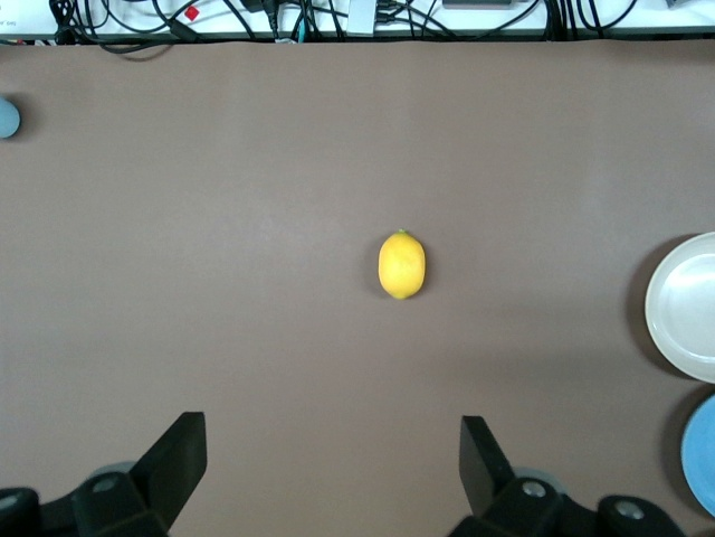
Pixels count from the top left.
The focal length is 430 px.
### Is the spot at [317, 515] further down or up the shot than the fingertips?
The spot at [317, 515] is further down in the shot.

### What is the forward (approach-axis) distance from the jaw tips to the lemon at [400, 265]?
15.7 inches.

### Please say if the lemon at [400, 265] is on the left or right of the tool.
Right, I think.

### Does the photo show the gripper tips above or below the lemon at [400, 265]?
The gripper tips appear below the lemon at [400, 265] in the photo.

